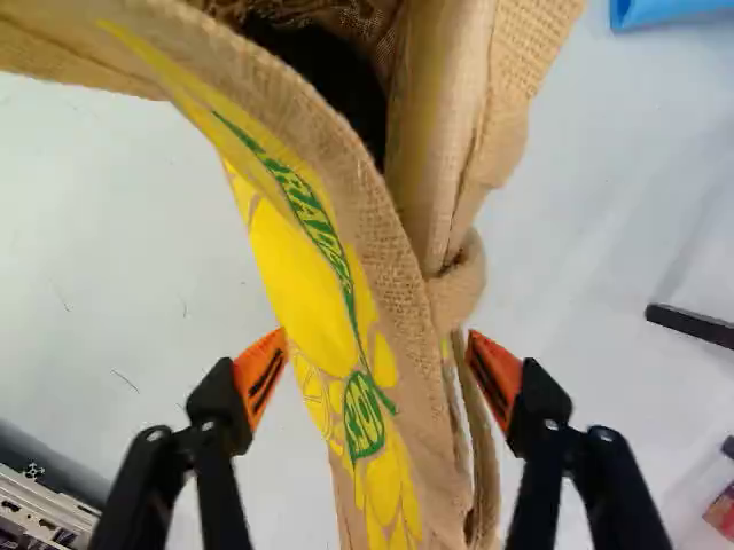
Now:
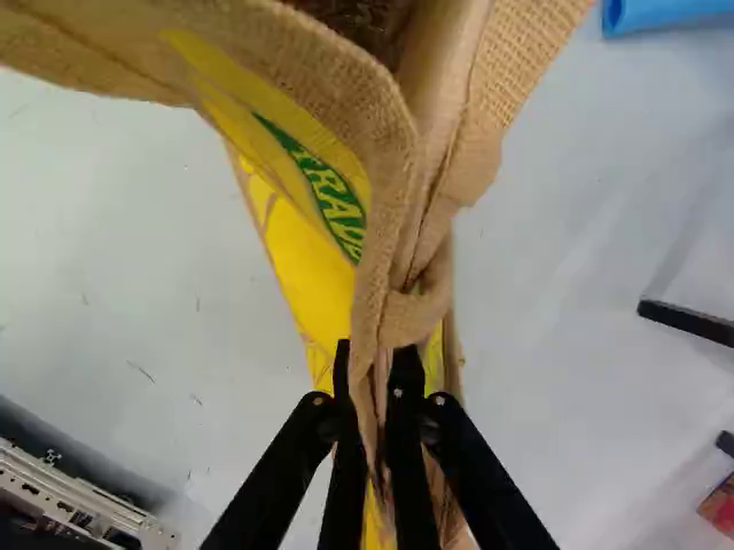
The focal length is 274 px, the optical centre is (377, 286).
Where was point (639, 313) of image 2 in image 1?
[646, 317]
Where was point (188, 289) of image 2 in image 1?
[174, 294]
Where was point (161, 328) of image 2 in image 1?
[145, 335]
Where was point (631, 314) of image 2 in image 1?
[638, 319]
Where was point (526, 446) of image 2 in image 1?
hidden
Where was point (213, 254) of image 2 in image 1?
[201, 258]
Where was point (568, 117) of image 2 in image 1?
[574, 114]
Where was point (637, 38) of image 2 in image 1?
[645, 32]
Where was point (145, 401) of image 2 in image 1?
[129, 412]
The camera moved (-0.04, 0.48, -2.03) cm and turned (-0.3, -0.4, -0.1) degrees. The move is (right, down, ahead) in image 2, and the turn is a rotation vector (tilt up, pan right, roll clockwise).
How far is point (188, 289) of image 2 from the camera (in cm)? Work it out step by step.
Match in image 1: (174, 294)
Lens distortion: small
Corrected for the turn = (174, 294) rotated by (0.3, 0.4, 0.1) degrees = (177, 292)
Shift in x = 177 - 188 = -11 px
Pixels from centre = 177 - 377 = -200 px
Depth = (focal length * move right - pixels from centre * move ahead) / shift = (274 * (-0.04) - (-200) * (-2.03)) / (-11) = (-10.96 - 406) / (-11) = -416.96 / (-11) = 37.9 cm
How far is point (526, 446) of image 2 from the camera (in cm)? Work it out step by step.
Match in image 1: hidden, so can't triangulate
Depth by eye ~ 54.5 cm
